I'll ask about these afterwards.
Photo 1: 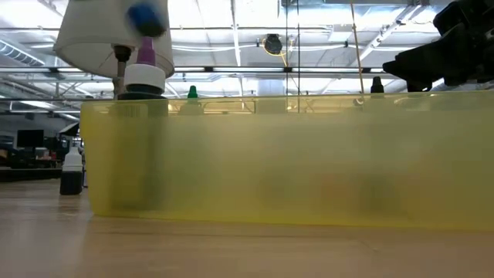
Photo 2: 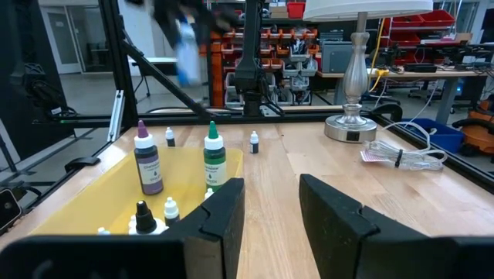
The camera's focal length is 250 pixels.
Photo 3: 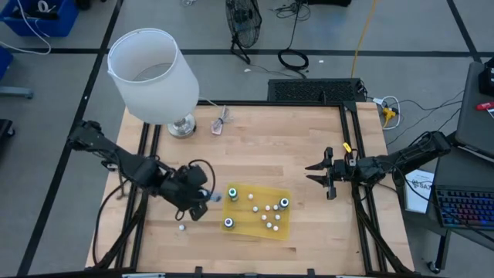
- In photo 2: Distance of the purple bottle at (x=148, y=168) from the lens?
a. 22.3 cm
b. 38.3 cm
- b
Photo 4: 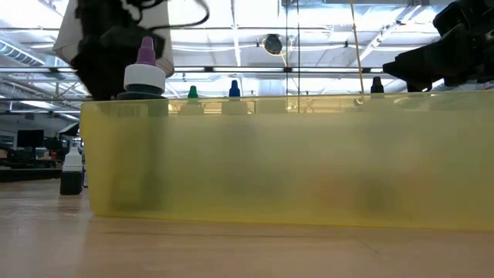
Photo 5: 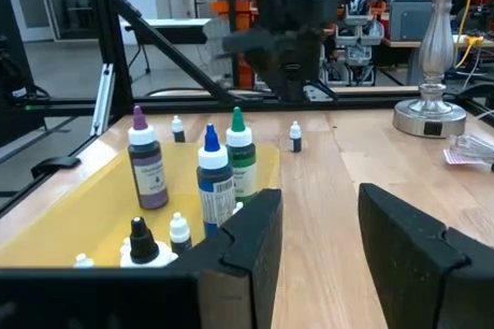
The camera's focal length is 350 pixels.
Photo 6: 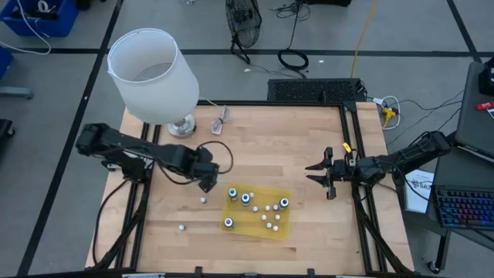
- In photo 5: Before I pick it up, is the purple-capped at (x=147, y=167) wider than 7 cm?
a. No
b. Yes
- a
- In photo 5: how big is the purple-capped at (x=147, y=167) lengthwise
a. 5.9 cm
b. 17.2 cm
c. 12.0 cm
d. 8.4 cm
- c
